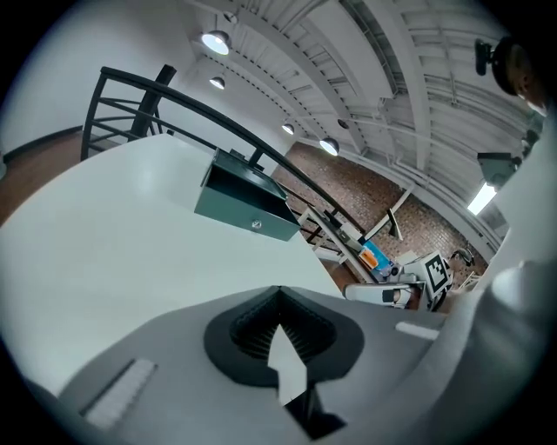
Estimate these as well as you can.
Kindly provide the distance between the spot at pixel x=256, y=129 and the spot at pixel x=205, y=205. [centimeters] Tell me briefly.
It comes to 534.7 centimetres.
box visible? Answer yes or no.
Yes.
